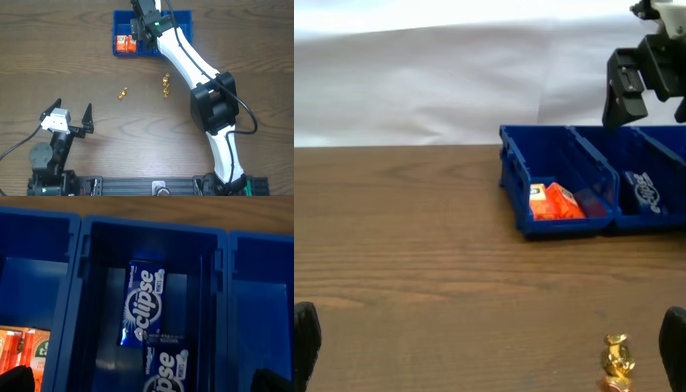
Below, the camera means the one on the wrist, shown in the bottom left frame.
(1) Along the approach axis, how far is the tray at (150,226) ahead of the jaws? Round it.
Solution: 0.09m more.
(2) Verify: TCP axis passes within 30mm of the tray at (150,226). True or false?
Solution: false
